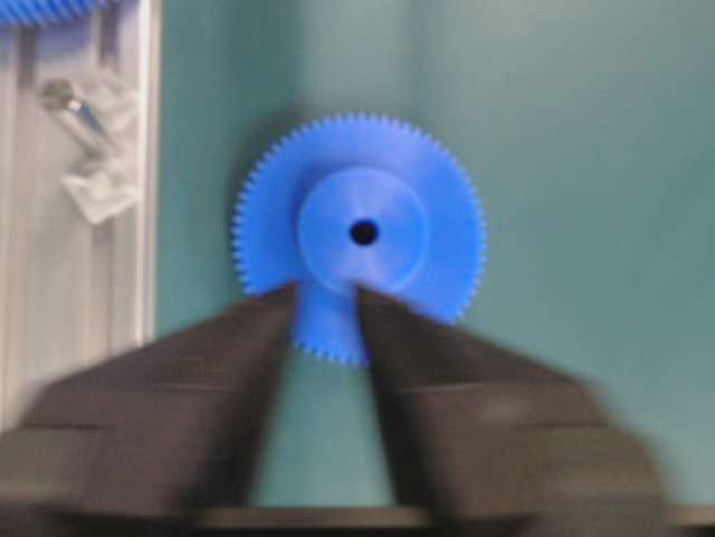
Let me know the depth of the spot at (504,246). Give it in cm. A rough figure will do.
27 centimetres.

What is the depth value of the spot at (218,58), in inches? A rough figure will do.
10 inches.

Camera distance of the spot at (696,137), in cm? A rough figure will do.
28 centimetres.

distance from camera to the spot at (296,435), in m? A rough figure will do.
0.26 metres.

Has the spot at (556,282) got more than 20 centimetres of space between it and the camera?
Yep.

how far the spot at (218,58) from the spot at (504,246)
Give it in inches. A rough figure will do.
5 inches.

